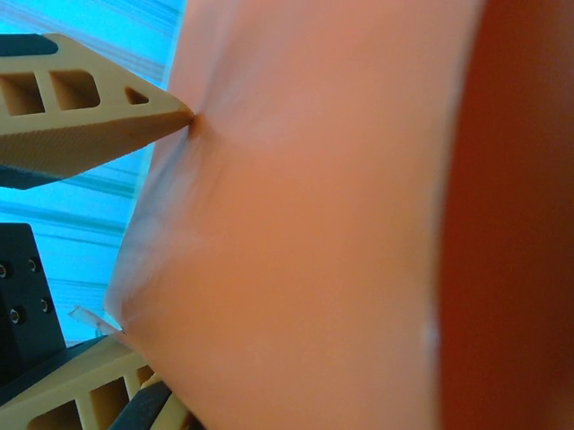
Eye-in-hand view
How far back is the spot at <64, 30> relative to the spot at <77, 148>, as seen by the camera in cm?
approximately 45.5 cm

For the log: distance between the spot at <78, 59> and the spot at <77, 142> in cm?
approximately 2.3 cm

Estimate the camera's range to the spot at <67, 32>. (in cm)
approximately 56.5 cm

Give me the depth of the spot at <193, 59>. (in cm)
approximately 12.6 cm

Which is the more faraway one, the spot at <72, 28> or the spot at <78, 59>?
the spot at <72, 28>

Quick one: depth of the spot at <77, 142> in cm?
approximately 10.3 cm

The spot at <72, 28> is how far from the spot at <193, 59> in cm?
approximately 59.2 cm

